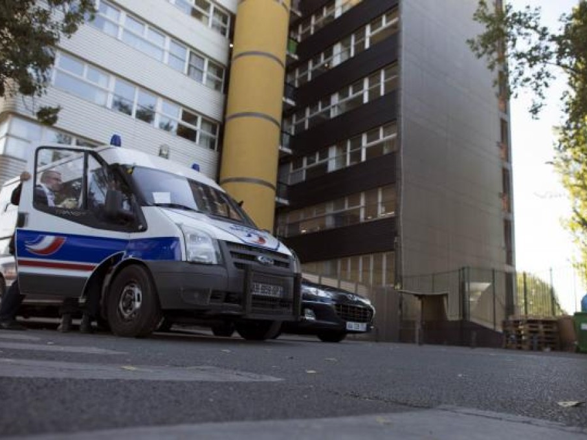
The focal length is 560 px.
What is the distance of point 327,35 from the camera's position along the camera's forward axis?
3102cm

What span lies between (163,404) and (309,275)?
15865 mm

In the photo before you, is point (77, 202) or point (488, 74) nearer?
point (77, 202)

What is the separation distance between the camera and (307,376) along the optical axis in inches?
160

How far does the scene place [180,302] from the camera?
263 inches

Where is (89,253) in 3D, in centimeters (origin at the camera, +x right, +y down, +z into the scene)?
(-272, 45, 750)

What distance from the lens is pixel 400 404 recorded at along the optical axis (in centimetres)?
310

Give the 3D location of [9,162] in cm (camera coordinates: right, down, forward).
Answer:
(-973, -196, 1927)

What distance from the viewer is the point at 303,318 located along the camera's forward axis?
10.5m

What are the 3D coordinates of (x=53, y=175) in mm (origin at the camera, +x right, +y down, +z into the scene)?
(-3419, -640, 8014)

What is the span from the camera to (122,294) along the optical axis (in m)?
7.17

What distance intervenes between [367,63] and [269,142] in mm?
6566

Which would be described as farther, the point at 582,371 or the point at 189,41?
the point at 189,41

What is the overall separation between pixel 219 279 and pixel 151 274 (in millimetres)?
872

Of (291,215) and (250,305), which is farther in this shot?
(291,215)

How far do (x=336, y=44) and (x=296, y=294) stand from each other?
25.1 meters

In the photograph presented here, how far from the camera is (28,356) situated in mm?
4000

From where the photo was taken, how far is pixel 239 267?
23.2 feet

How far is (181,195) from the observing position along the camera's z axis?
782 centimetres

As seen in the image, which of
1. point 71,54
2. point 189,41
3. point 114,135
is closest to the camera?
point 114,135

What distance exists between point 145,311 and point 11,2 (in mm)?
8132

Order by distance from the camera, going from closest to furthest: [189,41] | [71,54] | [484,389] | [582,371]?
1. [484,389]
2. [582,371]
3. [71,54]
4. [189,41]

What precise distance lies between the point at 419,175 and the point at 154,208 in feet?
65.9
